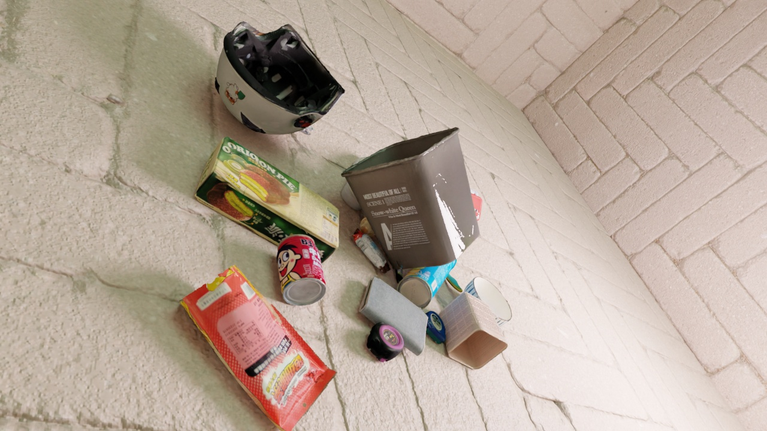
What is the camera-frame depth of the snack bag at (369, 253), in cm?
106.5
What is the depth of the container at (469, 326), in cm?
106.9
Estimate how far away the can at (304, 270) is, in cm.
84.0
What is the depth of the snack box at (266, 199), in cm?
91.0
